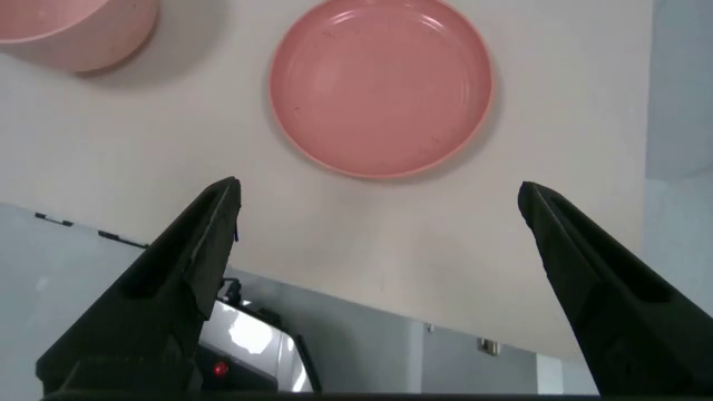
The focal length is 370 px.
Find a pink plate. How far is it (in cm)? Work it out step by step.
Pixel: (382, 76)
Edge pixels: (271, 89), (492, 89)
Size in pixels = 492 − 271 = 221 px
Real size ≈ 17.9 cm
Depth = focal length × real size / size in pixels = 370 × 17.9 / 221 = 30.0 cm
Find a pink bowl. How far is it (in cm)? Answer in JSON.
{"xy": [72, 35], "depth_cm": 24.5}
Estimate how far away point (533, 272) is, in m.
0.26
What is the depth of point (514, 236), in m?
0.26
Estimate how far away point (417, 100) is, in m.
0.30
